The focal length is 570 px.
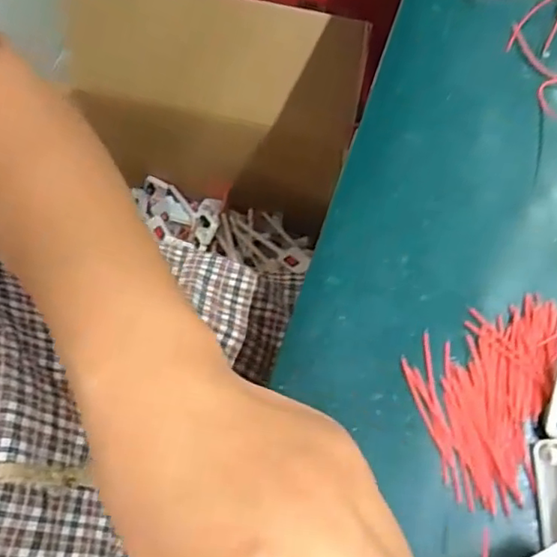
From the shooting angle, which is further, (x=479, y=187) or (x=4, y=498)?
(x=479, y=187)

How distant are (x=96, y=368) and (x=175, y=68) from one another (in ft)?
2.051

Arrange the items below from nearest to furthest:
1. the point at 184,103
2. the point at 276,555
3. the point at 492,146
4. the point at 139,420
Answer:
the point at 276,555, the point at 139,420, the point at 492,146, the point at 184,103

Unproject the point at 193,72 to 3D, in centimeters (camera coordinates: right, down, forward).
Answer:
(-10.7, -26.2, 74.5)

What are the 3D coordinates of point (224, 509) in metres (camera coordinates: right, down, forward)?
(-0.016, 0.068, 0.168)

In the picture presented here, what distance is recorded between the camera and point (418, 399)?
263mm

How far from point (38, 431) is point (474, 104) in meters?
0.295

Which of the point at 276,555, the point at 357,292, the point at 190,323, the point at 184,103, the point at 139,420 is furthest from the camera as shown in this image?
the point at 184,103

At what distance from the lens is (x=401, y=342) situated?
0.900 feet

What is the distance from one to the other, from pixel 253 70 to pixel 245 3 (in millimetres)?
75

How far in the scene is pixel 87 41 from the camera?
2.417 ft

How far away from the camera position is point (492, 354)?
10.48 inches

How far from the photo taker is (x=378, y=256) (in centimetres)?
29.3

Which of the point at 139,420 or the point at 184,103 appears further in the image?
the point at 184,103

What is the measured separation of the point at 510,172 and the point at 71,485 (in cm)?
28.1

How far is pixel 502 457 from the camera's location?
0.248 meters

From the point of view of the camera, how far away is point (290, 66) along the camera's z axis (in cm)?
71.1

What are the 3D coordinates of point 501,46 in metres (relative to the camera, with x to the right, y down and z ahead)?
(0.135, -0.140, 0.342)

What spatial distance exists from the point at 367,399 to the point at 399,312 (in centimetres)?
4.7

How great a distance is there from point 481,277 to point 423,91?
0.122m

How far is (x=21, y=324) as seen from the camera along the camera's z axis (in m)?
0.319

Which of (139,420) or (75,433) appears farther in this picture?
(75,433)

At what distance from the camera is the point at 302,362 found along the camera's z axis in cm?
27.1
